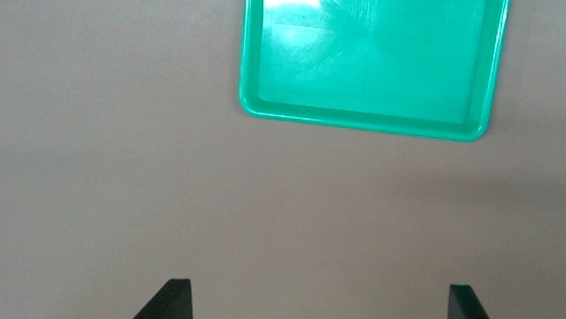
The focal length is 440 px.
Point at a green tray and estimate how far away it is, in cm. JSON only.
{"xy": [375, 26], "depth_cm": 58.3}
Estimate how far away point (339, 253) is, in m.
0.66
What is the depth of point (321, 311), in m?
0.68
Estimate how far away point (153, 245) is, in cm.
66.4
